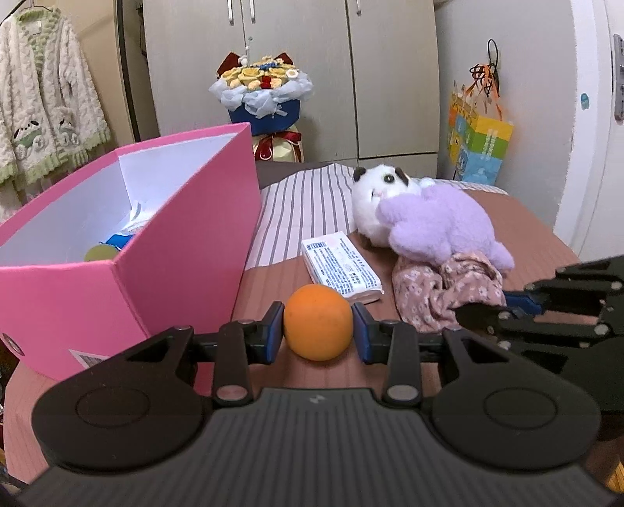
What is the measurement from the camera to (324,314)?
0.441ft

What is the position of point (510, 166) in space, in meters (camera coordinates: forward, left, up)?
(0.633, -0.522, 0.197)

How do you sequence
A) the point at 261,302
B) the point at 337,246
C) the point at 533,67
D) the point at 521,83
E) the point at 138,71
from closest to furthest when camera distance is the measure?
1. the point at 261,302
2. the point at 337,246
3. the point at 533,67
4. the point at 521,83
5. the point at 138,71

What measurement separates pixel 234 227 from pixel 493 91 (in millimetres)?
766

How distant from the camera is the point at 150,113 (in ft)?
3.282

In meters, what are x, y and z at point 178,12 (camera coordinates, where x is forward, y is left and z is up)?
(0.661, 0.451, 0.757)

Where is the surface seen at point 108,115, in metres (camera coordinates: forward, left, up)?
(0.870, 0.826, 0.500)

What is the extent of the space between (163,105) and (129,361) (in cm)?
101.6

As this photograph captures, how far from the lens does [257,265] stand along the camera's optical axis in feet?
0.856

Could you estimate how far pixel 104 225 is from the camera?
297 mm

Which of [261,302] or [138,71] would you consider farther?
[138,71]

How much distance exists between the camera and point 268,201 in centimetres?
37.6

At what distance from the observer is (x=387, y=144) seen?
1015 millimetres

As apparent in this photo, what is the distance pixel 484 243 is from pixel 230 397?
0.196 m

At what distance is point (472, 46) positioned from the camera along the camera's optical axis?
0.668 m

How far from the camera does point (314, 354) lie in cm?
13.7

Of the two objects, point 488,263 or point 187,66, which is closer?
point 488,263

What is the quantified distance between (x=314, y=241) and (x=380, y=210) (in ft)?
0.218

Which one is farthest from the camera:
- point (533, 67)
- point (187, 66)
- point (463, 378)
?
point (187, 66)

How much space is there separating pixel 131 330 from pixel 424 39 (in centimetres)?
114.8

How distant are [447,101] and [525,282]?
3.102 ft

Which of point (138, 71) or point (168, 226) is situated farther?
point (138, 71)

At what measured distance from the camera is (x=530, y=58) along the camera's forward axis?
442mm
